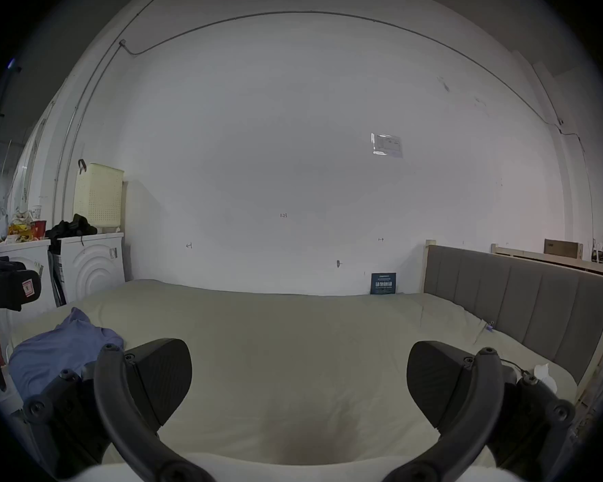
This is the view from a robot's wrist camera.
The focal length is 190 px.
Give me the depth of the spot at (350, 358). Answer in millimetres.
Somewhere near 492 millimetres.

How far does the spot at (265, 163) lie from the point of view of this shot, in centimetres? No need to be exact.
Its depth is about 114 centimetres.

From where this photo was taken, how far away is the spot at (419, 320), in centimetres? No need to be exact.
It's about 68 centimetres away.

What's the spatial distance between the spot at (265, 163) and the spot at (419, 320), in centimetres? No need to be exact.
Straight line: 119 centimetres.

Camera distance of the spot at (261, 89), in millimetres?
Somewhere near 1101 millimetres.

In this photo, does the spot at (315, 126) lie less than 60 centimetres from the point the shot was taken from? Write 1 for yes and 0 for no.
0

